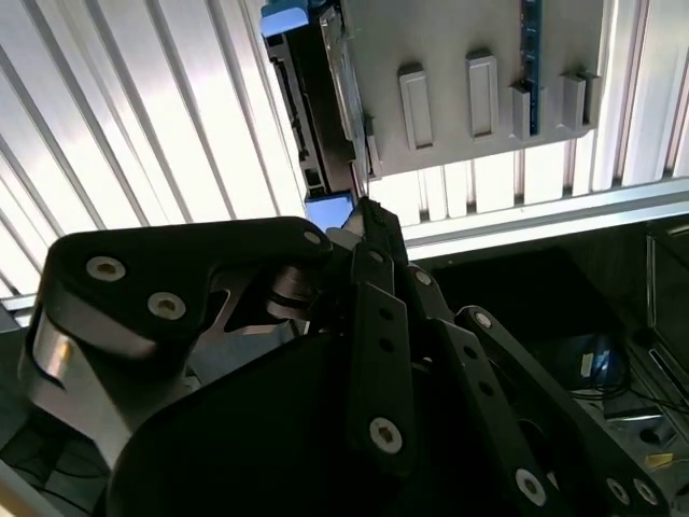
- What's the depth to the spot at pixel [654, 236]?
- 108.5 cm.
- How much extra distance from the camera does the spot at pixel [465, 294] have compared with the spot at pixel [368, 348]?
- Approximately 110.9 cm.
- Now find how far the spot at pixel [544, 294] is from the spot at pixel [567, 200].
- It's about 84.9 cm.
- Tell me the distance from the viewpoint to the spot at pixel [329, 54].
- Estimated at 15.6 cm.
- From this vantage point, how far off is the spot at pixel [393, 308]?
- Estimated at 9.6 cm.
- The spot at pixel [567, 200] or the spot at pixel [544, 294]: which one is farther away from the camera?
- The spot at pixel [544, 294] is further.
- how far apart the spot at pixel [465, 294] and the spot at pixel [329, 54]
- That's roughly 110.6 cm.
